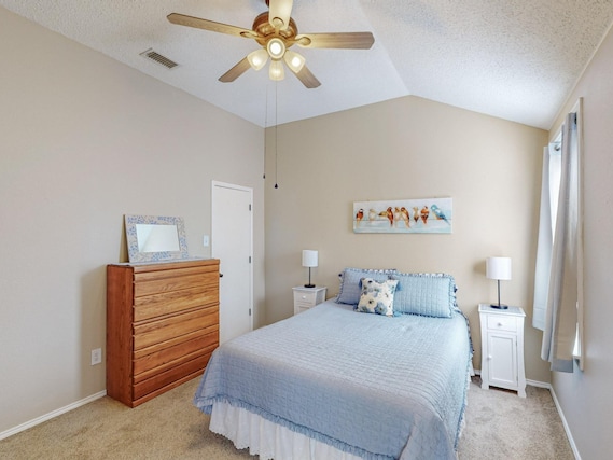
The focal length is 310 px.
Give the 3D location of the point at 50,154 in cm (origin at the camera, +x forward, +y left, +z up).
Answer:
(245, 198, 58)

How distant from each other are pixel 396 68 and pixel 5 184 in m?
3.25

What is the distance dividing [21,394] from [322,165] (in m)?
3.54

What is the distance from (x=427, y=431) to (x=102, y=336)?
2.71 meters

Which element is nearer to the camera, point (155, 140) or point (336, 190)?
point (155, 140)

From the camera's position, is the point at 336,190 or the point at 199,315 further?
the point at 336,190

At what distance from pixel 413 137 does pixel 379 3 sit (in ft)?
5.63

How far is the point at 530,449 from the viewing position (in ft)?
6.39

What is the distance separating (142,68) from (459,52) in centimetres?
279

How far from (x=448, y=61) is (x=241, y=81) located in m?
1.98

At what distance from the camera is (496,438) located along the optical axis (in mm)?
2068

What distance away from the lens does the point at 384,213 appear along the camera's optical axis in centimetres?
358

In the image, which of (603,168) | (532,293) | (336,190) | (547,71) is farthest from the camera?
(336,190)

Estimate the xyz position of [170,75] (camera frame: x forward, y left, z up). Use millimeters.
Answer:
(3113, 1348, 1536)

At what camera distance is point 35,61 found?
2377mm

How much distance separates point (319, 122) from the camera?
4109 mm

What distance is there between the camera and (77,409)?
254cm

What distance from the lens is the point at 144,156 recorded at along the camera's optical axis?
309 cm

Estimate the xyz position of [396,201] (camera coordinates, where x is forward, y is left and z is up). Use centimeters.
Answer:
(351, -105, 32)

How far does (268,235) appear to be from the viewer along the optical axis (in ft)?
14.9

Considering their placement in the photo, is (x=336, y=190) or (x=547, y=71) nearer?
(x=547, y=71)

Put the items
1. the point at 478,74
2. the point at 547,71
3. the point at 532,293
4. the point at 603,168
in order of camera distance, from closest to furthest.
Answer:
the point at 603,168, the point at 547,71, the point at 478,74, the point at 532,293

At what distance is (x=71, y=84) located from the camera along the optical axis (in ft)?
8.44
